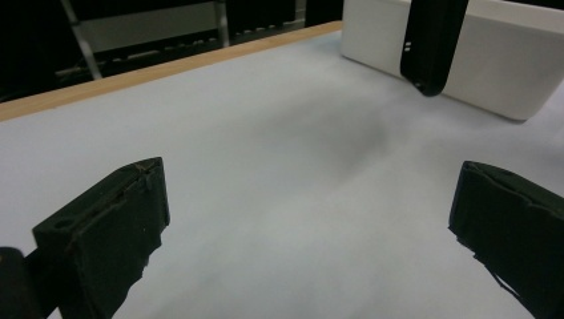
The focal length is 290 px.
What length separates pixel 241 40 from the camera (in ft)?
7.47

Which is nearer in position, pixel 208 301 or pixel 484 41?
pixel 208 301

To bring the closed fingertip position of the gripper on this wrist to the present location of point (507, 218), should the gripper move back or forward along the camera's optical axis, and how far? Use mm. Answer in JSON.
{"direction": "back", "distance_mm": 41}

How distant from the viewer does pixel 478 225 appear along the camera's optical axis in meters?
0.08

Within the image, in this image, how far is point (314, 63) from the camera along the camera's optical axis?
0.43 meters

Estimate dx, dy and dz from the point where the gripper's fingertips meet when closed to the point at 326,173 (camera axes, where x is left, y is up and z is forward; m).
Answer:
(-0.029, -0.005, 0.135)

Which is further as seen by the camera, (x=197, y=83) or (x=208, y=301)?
(x=197, y=83)

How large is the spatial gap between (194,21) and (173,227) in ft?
5.63

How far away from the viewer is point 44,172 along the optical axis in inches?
9.53

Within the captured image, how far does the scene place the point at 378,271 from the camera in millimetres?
180

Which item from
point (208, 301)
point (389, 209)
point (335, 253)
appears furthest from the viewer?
point (389, 209)

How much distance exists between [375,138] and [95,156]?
26.5cm

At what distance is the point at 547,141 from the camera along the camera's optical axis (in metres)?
0.29

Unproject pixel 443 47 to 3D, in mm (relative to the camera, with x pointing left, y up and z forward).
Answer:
(-96, 66, 169)

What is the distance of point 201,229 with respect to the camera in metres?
0.20

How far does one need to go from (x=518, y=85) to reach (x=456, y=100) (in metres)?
0.06

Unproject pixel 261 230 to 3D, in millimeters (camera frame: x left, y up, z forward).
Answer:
(14, -50, 202)

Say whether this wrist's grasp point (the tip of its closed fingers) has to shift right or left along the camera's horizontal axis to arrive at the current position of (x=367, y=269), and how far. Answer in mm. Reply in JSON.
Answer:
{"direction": "right", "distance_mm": 44}

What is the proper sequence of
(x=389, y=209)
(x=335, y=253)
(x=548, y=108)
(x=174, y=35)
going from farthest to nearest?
(x=174, y=35) > (x=548, y=108) > (x=389, y=209) > (x=335, y=253)

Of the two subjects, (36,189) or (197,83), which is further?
(197,83)

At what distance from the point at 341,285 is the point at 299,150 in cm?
13.0

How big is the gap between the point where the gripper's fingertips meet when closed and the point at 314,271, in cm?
9.2

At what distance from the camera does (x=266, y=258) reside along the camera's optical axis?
7.31 inches

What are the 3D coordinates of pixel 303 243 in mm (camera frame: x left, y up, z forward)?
(-16, -57, 194)

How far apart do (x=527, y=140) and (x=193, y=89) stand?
0.37m

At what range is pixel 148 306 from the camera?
162mm

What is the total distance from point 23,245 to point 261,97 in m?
0.25
